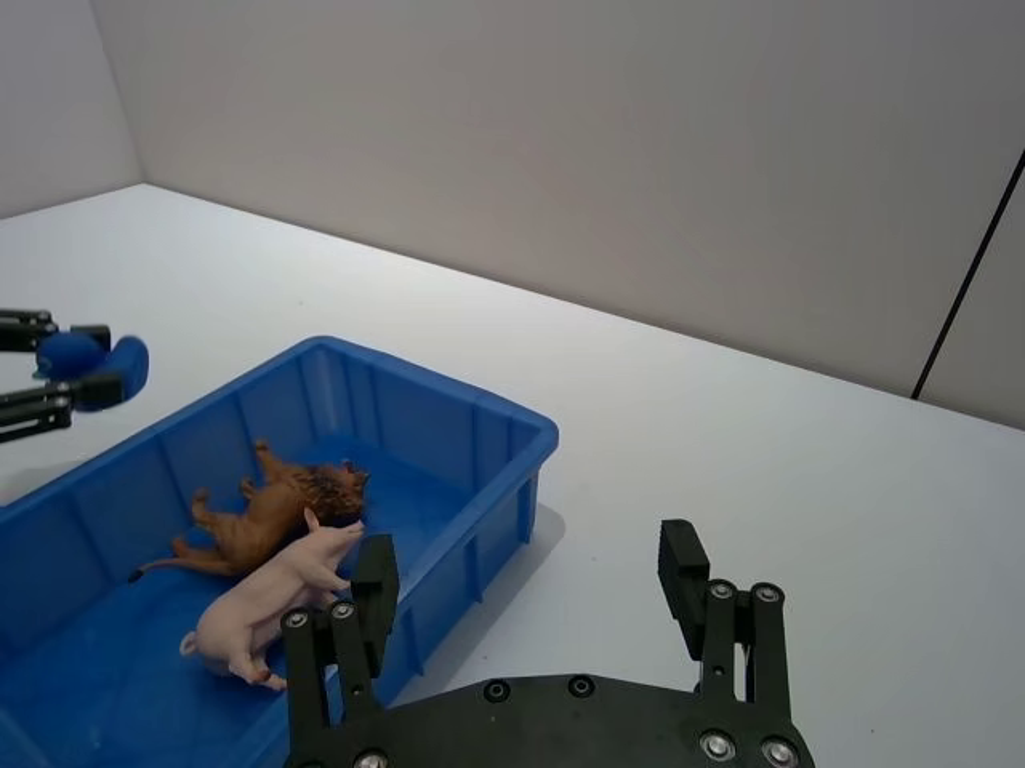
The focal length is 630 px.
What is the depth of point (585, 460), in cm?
41.2
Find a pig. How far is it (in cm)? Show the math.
Pixel: (233, 632)
Edges: (228, 673), (319, 525)
Apparent size = sqrt((319 - 228)^2 + (673 - 525)^2) = 174 px
Real size: about 8.1 cm
Distance = focal length * real size / apparent size = 630 * 8.1 / 174 = 29.3 cm
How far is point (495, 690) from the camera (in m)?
0.117
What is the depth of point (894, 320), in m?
0.460
